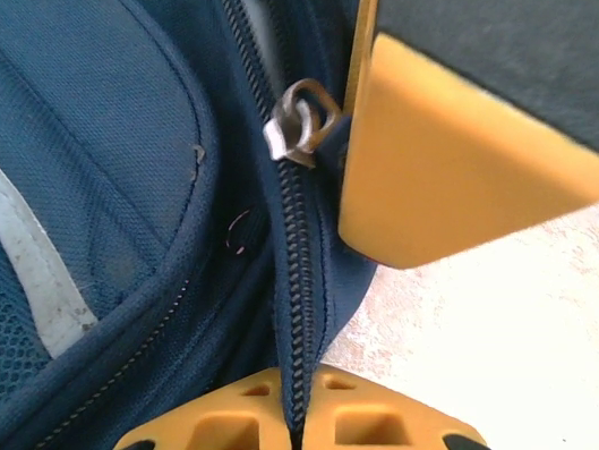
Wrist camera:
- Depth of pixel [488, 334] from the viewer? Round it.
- 15 cm
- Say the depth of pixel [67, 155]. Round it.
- 11 cm
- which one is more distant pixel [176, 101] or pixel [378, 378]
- pixel [378, 378]
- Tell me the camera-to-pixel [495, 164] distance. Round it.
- 5 cm
